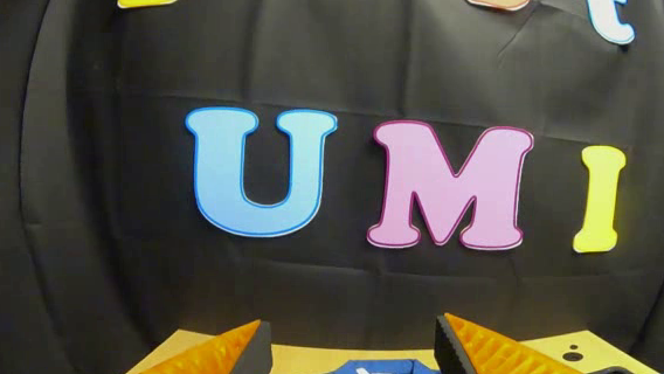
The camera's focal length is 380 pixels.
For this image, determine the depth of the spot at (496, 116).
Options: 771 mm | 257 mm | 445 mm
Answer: 771 mm
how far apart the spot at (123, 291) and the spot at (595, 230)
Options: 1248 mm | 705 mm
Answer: 1248 mm
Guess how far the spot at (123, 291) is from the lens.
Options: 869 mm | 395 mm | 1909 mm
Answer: 869 mm
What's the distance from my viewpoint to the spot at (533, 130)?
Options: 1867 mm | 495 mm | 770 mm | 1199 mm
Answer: 770 mm
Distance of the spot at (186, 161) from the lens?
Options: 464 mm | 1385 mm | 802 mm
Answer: 802 mm
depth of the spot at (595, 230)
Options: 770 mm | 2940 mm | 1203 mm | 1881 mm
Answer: 770 mm
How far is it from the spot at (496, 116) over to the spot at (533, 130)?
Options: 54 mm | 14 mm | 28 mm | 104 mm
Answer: 104 mm
